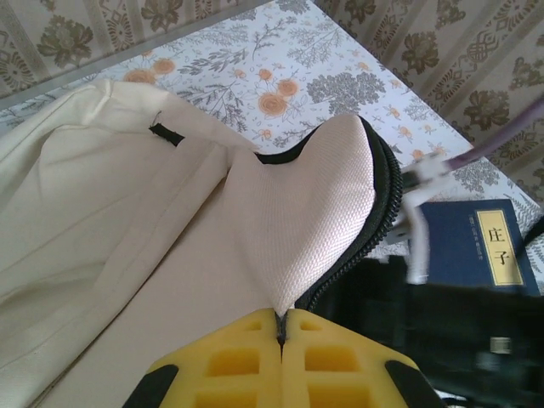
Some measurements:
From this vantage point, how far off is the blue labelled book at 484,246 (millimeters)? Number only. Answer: 395
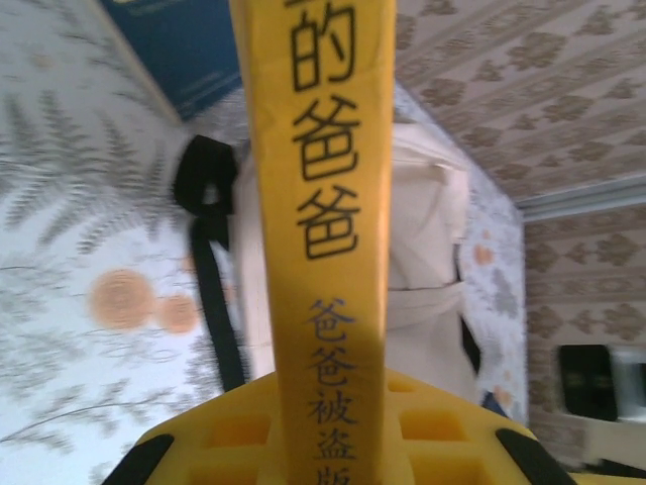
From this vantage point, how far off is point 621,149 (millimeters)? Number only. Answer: 684
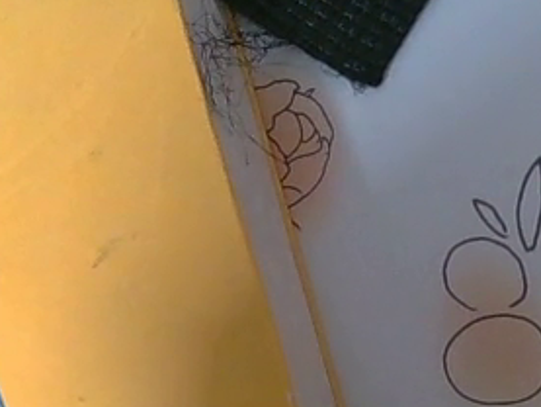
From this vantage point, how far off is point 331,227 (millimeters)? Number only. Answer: 95
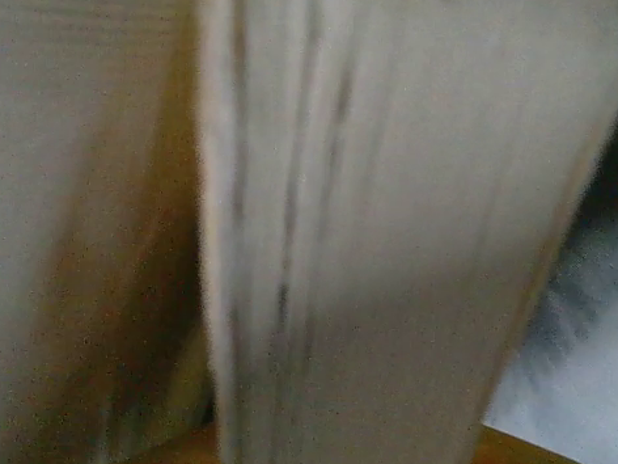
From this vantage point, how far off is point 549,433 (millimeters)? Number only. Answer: 156
